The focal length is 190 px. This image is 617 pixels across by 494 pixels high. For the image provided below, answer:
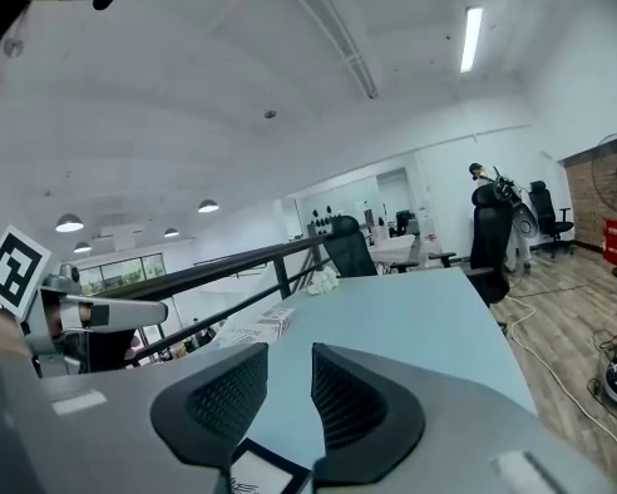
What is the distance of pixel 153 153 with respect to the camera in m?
2.974

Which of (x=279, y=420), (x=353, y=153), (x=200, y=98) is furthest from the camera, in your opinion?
(x=353, y=153)

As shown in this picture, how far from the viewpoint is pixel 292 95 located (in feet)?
9.666

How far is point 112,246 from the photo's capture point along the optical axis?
12.953ft

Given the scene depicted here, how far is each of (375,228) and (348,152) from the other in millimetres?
2280

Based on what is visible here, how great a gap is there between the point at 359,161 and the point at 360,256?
272.3cm

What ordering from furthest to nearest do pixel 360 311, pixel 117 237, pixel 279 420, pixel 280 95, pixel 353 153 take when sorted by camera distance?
pixel 117 237
pixel 353 153
pixel 280 95
pixel 360 311
pixel 279 420

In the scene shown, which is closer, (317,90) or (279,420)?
(279,420)

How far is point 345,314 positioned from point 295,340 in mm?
204

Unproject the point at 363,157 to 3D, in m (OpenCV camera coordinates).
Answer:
(1.092, -1.754, 3.487)

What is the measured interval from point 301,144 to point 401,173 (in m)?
2.974

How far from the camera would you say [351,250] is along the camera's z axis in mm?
1524

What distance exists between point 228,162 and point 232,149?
59.4 centimetres

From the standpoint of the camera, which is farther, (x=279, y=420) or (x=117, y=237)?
(x=117, y=237)

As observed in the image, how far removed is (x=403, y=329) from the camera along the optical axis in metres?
0.452

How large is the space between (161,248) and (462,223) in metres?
8.310

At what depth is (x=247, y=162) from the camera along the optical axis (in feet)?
15.510

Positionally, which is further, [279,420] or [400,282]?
[400,282]

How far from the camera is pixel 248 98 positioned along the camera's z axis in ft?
8.846

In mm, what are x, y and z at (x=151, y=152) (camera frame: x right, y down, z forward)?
(-3219, -2026, 2901)

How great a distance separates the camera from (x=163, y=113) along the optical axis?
220.2 cm

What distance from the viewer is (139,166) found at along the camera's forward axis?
306.4cm

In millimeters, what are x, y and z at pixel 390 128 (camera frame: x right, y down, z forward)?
(1587, -2225, 3138)
